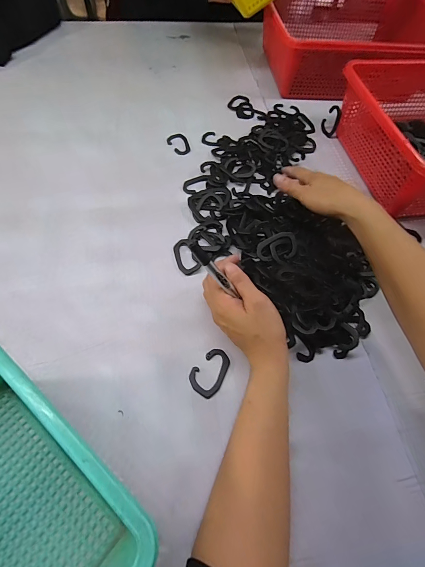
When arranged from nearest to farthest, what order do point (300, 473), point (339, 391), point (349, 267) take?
1. point (300, 473)
2. point (339, 391)
3. point (349, 267)

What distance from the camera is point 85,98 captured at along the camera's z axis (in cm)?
58.2

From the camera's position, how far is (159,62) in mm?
672

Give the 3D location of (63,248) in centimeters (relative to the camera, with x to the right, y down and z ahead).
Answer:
(-20.5, -4.8, 41.4)

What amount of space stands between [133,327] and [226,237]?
0.579ft

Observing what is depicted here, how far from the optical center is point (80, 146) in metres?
0.510

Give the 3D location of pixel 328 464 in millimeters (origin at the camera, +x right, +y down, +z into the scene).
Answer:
(117, 183, 318)

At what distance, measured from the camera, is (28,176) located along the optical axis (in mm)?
464

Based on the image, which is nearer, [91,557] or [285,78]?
[91,557]

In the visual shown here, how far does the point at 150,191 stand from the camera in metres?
0.478

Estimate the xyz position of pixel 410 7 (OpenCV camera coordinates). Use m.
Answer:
(0.427, -0.594, 0.636)

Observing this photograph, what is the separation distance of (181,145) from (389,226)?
0.367 metres

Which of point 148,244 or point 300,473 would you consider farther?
point 148,244

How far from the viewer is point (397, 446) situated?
326mm

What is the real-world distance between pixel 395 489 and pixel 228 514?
183 millimetres

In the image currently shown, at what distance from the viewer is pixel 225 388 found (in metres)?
0.339

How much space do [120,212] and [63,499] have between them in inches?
13.56

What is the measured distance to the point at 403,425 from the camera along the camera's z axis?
0.337m

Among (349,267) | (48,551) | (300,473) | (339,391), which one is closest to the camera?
(48,551)

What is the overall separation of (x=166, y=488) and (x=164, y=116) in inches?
22.98

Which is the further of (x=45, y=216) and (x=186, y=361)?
(x=45, y=216)

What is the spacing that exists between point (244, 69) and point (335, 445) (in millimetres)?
750

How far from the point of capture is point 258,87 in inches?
25.39
